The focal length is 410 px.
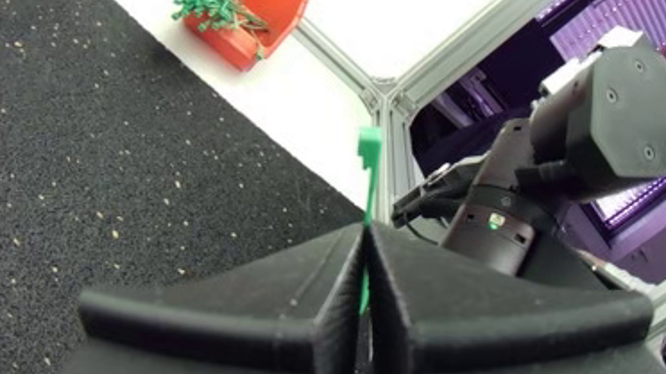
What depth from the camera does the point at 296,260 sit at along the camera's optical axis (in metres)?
0.074

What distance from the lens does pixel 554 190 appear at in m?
0.184

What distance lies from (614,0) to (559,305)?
291.2 cm

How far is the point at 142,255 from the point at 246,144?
211 mm

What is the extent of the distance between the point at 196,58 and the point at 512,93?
1.774 meters

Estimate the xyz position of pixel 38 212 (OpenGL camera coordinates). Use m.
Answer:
(-0.220, -0.028, -0.247)

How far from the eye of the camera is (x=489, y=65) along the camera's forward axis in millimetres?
1826

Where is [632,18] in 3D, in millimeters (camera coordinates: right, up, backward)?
(2037, 1070, -2028)

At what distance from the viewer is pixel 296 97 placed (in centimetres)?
65.0

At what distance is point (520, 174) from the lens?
19.4 cm

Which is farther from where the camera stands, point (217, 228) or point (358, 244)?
point (217, 228)

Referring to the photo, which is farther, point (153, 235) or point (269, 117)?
point (269, 117)

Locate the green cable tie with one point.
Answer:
(367, 161)

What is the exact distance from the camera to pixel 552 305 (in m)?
0.045

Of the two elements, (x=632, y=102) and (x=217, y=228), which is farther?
(x=217, y=228)

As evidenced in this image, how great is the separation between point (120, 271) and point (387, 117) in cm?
61.7

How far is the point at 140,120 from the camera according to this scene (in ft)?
1.217

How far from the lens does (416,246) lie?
83mm
